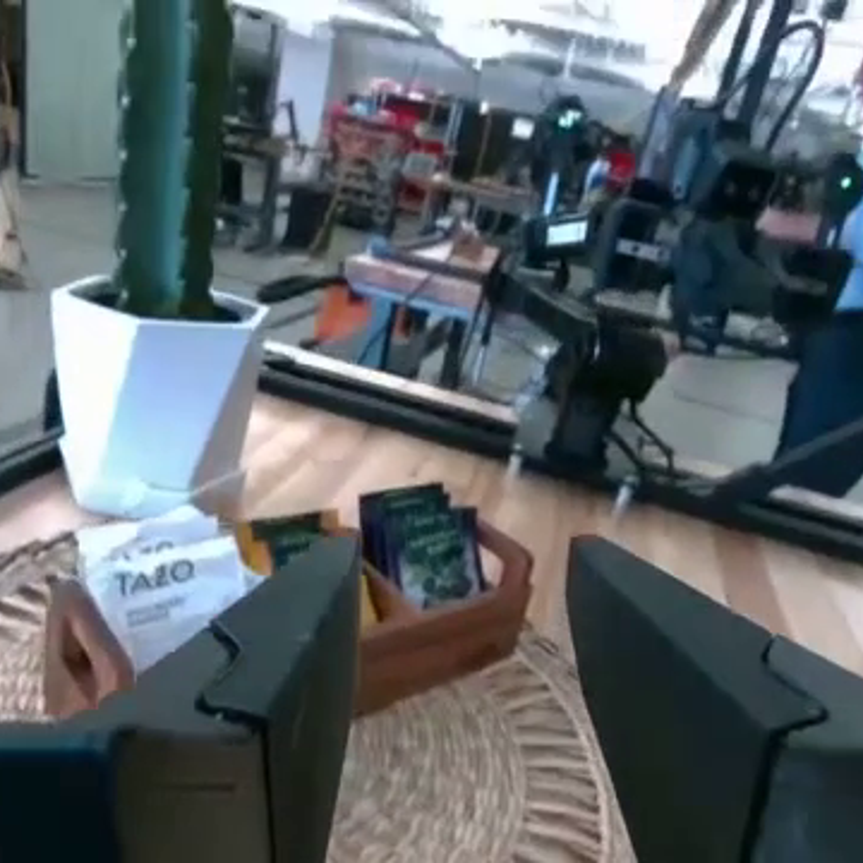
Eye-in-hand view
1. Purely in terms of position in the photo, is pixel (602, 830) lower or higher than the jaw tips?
lower
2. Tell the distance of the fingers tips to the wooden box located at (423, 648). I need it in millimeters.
approximately 299 millimeters
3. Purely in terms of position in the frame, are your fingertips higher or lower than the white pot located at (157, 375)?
lower
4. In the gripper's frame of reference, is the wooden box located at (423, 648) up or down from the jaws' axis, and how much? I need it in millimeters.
down: 181 millimeters
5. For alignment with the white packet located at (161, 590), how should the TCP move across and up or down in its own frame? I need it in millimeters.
left: 114 millimeters; down: 115 millimeters
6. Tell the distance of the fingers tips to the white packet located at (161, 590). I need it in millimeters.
approximately 245 millimeters
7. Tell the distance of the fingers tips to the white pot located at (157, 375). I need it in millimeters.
approximately 422 millimeters
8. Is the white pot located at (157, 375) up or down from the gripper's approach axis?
down
